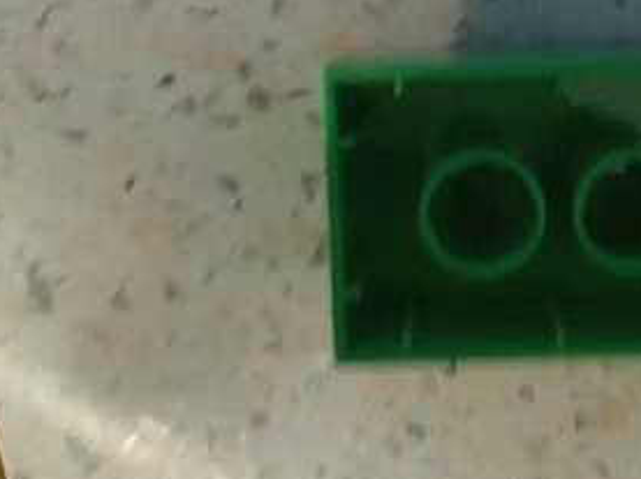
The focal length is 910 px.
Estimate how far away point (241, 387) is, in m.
0.120
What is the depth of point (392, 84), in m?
0.094
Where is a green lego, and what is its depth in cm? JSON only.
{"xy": [531, 204], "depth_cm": 9.5}
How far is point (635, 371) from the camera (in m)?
0.119
